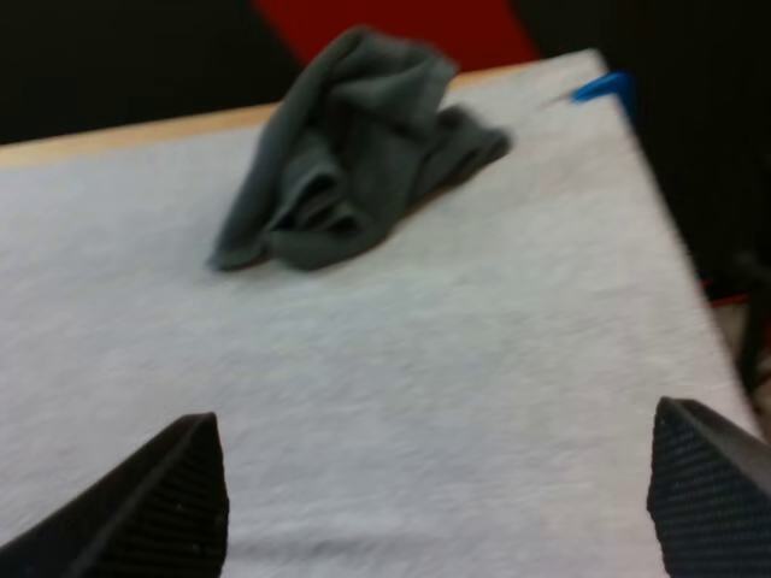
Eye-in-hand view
What's the actual width across the cloth near x=357, y=145? I need it in millimetres. A rough figure will do. -> 128
How far away from the viewer does the cloth near x=357, y=145 sit? I need it in millimetres. A rough figure will do. -> 575
Report the longest visible dimension of the cloth near x=357, y=145. I need it in millimetres. A rough figure will do. -> 223
